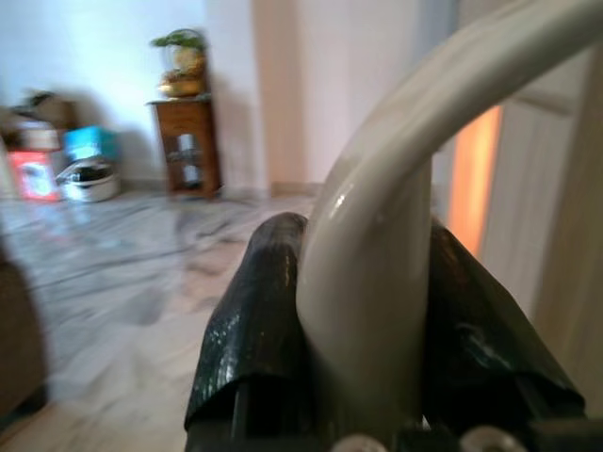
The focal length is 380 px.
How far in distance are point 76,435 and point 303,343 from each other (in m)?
1.12

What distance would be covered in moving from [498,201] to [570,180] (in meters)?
0.35

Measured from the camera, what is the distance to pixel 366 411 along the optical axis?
0.205ft

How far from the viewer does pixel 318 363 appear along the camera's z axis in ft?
0.20

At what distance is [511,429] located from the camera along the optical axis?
2.72 inches

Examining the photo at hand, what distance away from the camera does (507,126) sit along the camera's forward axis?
0.80 metres

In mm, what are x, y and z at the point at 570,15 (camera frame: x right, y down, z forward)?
(43, -33, 61)

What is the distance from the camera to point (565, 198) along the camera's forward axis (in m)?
0.48

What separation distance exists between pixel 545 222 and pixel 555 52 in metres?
0.57

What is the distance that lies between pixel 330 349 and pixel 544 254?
582 millimetres

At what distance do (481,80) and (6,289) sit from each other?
1024 mm

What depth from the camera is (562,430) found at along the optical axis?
0.07m

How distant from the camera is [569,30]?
6.2 cm

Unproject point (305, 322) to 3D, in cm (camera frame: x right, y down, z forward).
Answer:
(0.1, 1.6, 6.0)

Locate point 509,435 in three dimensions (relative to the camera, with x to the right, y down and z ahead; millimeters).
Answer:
(37, 38, 68)

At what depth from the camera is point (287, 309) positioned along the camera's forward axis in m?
0.06

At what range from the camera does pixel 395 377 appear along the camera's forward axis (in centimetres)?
6.1
